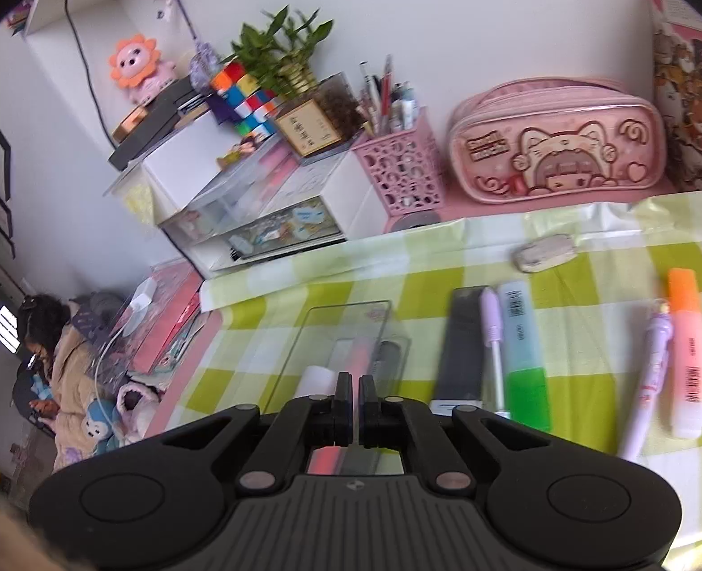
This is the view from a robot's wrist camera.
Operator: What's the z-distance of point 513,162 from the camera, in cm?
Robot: 26
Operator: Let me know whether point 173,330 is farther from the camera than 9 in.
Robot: Yes
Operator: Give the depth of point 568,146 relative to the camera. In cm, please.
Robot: 23
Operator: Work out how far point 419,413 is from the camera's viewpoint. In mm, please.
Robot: 89
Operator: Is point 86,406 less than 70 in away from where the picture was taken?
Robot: Yes
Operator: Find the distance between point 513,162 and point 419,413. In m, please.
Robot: 0.26
